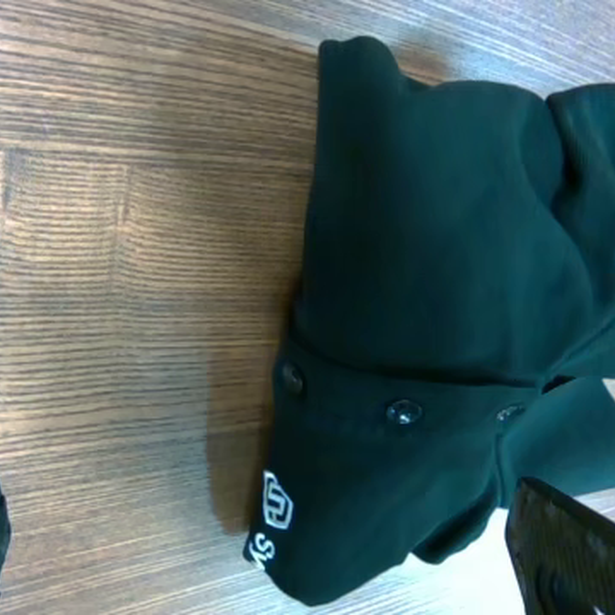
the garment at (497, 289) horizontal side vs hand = Right.
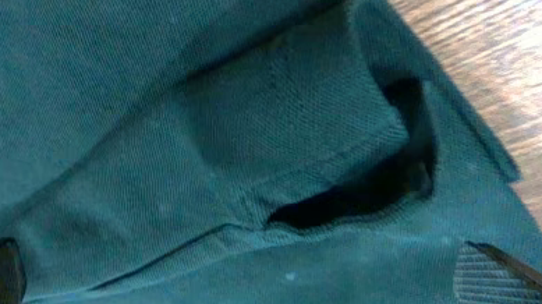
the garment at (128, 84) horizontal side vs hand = Left.
